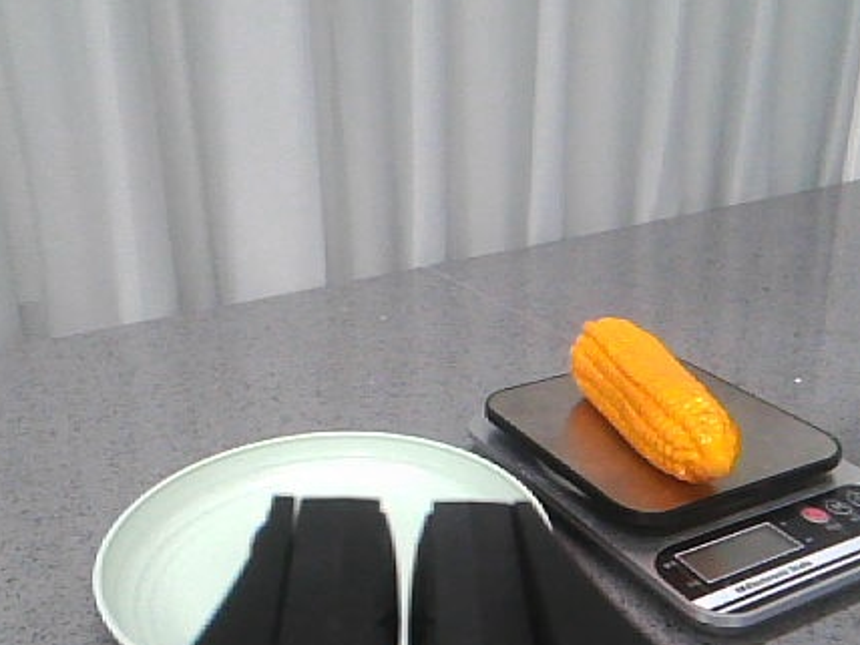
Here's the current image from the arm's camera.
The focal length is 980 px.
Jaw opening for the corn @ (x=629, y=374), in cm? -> Around 4.4 centimetres.
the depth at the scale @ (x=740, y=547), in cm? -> Around 42.8 centimetres.
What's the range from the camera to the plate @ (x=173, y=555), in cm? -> Around 45.7 centimetres.
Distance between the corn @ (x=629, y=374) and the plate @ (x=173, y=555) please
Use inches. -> Around 9.1 inches.
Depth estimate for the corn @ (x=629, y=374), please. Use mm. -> Around 475 millimetres.
